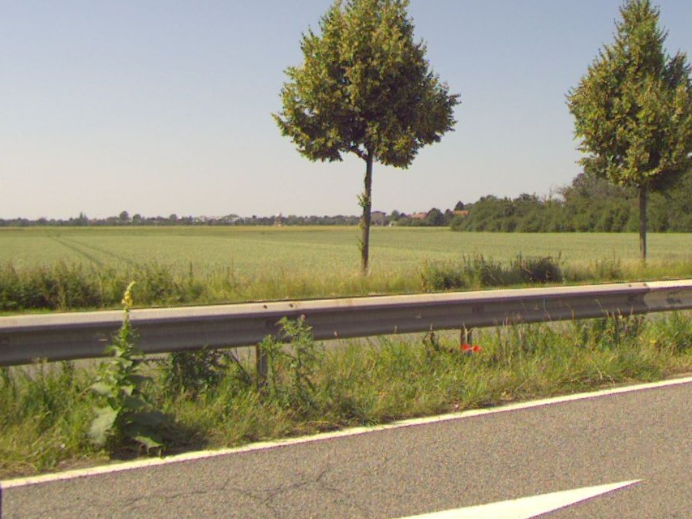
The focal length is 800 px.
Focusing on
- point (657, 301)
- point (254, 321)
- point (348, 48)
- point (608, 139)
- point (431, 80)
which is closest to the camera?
point (254, 321)

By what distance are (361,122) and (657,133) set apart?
465 inches

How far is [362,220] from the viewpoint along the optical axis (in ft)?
78.8

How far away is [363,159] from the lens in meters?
23.9

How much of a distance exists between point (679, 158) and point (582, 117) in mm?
4116

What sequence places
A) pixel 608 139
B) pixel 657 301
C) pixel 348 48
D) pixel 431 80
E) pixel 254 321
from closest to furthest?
pixel 254 321
pixel 657 301
pixel 348 48
pixel 431 80
pixel 608 139

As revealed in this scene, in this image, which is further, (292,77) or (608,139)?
(608,139)

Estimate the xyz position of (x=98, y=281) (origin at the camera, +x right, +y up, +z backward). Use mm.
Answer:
(-5312, -444, -17395)

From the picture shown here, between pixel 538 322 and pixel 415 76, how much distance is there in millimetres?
15962

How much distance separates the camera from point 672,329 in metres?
9.06

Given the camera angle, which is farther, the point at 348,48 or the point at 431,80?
the point at 431,80

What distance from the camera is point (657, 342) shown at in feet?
24.8

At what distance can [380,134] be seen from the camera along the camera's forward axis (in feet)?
72.4

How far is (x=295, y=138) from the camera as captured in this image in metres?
22.6

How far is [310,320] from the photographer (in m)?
6.41

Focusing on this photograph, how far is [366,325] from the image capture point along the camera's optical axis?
6605 millimetres

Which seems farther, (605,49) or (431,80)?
(605,49)

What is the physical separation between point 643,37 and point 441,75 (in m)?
9.27

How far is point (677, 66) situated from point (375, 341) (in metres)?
26.3

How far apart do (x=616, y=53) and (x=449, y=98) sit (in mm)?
8828

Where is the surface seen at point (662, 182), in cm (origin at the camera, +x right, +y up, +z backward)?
(1199, 278, -2985)

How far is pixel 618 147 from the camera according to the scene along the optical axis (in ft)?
95.3

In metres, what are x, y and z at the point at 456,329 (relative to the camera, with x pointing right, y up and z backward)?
(1.00, -0.60, -7.25)
